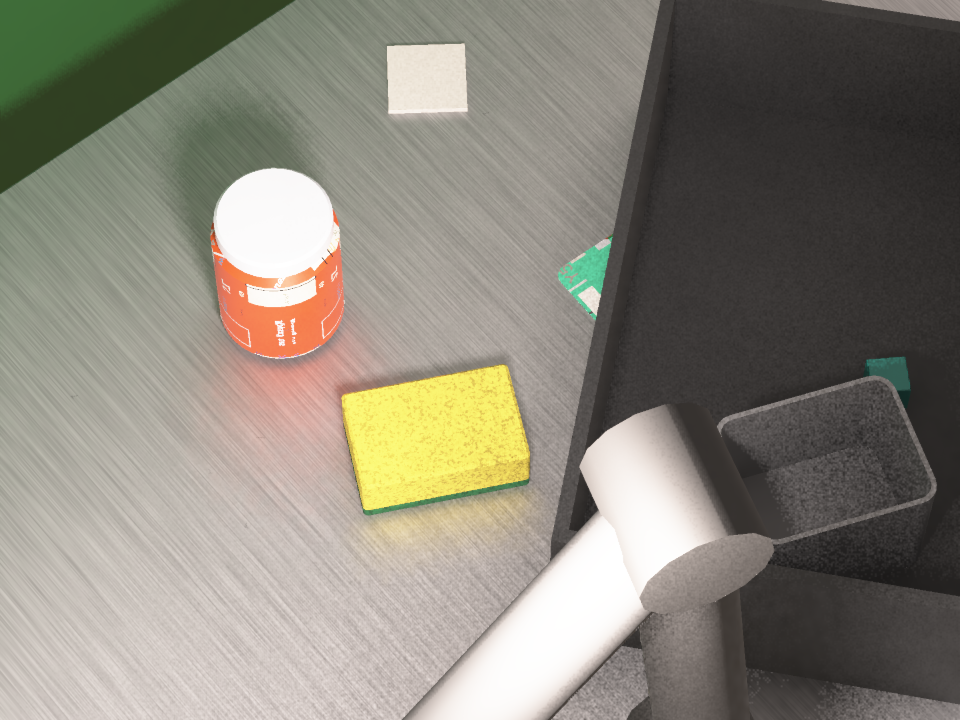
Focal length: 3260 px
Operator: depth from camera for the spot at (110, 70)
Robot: approximately 229 cm
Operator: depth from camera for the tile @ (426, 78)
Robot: approximately 213 cm
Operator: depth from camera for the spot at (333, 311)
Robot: approximately 201 cm
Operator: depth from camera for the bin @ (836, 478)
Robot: approximately 198 cm
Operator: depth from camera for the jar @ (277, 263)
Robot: approximately 193 cm
